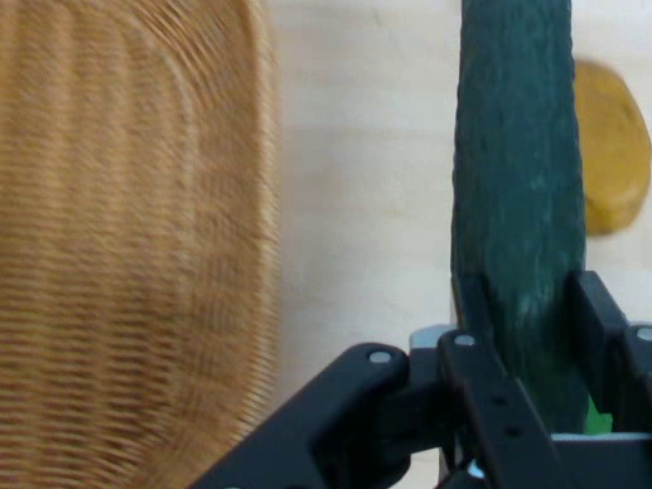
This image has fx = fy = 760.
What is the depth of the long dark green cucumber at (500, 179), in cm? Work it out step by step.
Physical size ≈ 3.3 cm
Edge pixels: (453, 180), (582, 179)
Size in the image = sqrt((582 - 453)^2 + (180 - 179)^2) = 129 px
Distance = focal length * physical size / size in the image = 760 * 3.3 / 129 = 19.4 cm
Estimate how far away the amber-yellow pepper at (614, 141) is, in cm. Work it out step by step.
Physical size ≈ 7.7 cm
Edge pixels: (608, 67), (623, 229)
Size in the image = sqrt((623 - 608)^2 + (229 - 67)^2) = 163 px
Distance = focal length * physical size / size in the image = 760 * 7.7 / 163 = 35.9 cm
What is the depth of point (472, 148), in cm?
19.9
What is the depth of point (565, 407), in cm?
18.0
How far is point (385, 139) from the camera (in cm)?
39.6
